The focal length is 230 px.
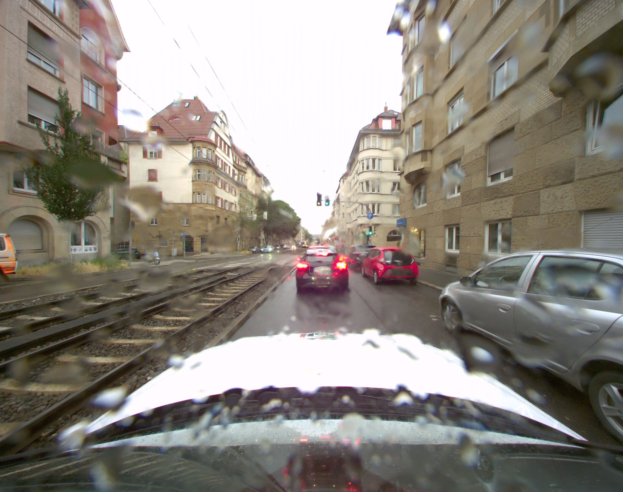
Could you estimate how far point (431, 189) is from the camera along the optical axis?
13844 millimetres

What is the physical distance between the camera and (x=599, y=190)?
560cm

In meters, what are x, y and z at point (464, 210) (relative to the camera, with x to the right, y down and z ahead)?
(6.85, -1.54, 10.70)

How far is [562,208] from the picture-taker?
6.45 meters

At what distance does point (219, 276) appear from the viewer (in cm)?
1101

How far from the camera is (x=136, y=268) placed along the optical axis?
48.6ft

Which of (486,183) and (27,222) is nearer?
(486,183)

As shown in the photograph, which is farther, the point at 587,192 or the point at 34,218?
the point at 34,218

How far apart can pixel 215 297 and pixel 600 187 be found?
10.7 meters

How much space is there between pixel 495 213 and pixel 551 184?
2.19 meters

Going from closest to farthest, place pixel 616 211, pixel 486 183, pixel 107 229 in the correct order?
pixel 616 211, pixel 486 183, pixel 107 229

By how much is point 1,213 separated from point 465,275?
66.8 ft

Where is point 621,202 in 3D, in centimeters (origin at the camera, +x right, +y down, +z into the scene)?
(683, -94, 521)

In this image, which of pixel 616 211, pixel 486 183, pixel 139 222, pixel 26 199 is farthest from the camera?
pixel 139 222

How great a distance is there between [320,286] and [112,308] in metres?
5.57

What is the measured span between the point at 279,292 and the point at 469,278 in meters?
5.42

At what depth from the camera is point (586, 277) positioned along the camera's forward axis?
234 cm

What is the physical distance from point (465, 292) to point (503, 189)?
7.04 metres

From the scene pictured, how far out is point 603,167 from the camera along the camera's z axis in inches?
218

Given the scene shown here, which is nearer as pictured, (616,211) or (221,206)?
(616,211)

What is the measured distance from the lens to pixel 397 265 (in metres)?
8.87

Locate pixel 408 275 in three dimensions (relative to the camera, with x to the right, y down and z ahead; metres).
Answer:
(3.51, 1.15, 8.82)

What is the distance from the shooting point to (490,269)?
3274mm
